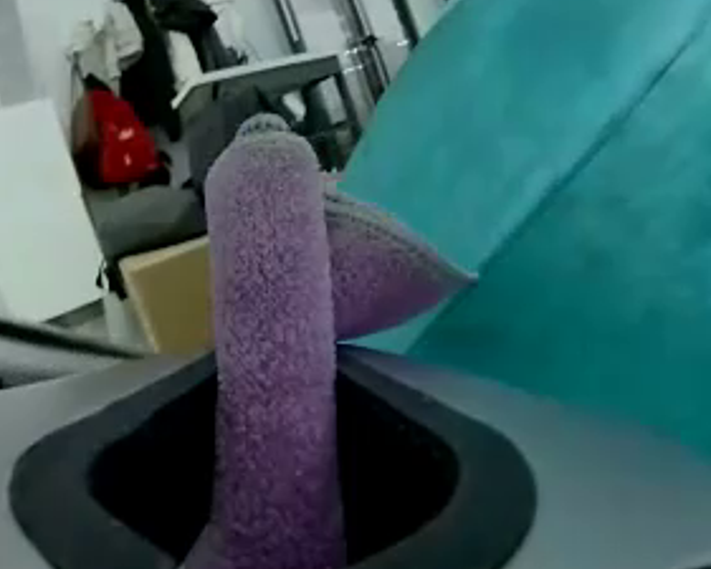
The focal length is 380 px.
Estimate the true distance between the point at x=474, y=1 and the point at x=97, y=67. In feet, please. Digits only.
7.2
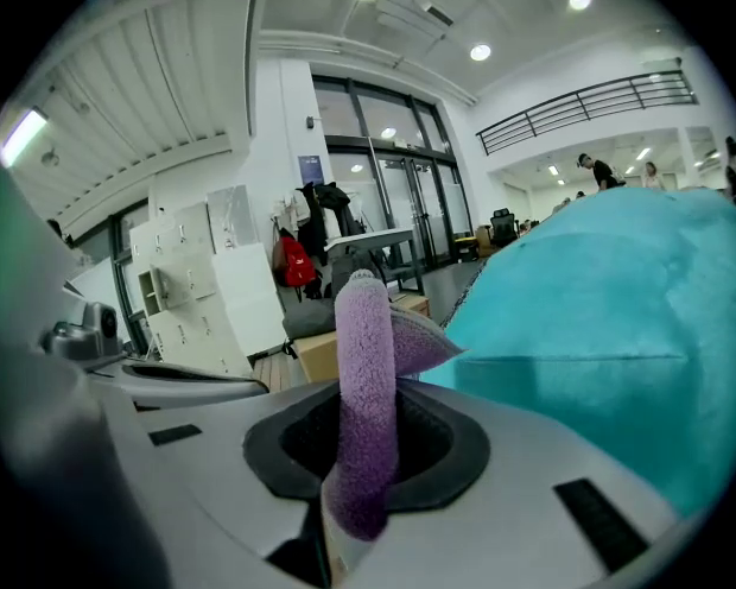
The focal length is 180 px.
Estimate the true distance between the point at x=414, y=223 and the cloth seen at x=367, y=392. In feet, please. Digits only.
11.8
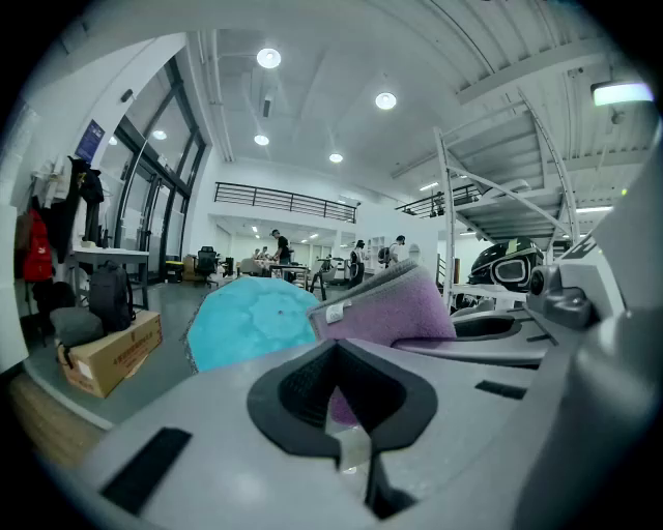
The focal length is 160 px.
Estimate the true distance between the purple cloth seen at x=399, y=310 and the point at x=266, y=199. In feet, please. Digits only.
22.0
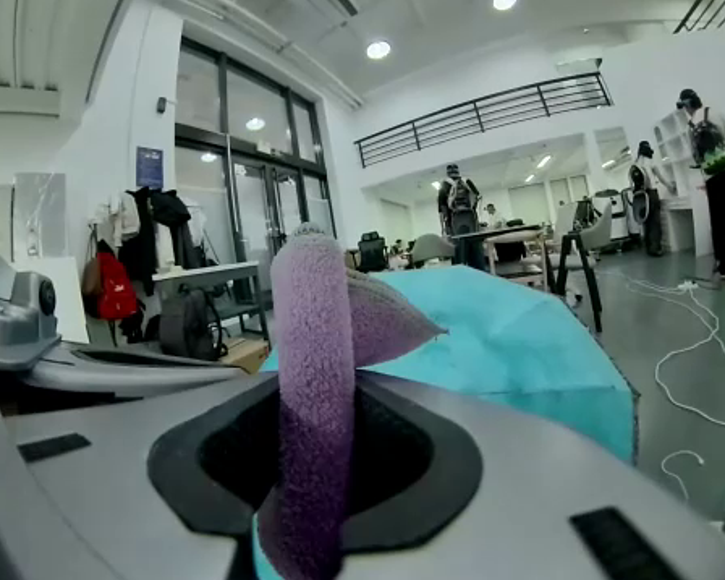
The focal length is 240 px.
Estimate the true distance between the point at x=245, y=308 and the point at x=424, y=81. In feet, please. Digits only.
20.9
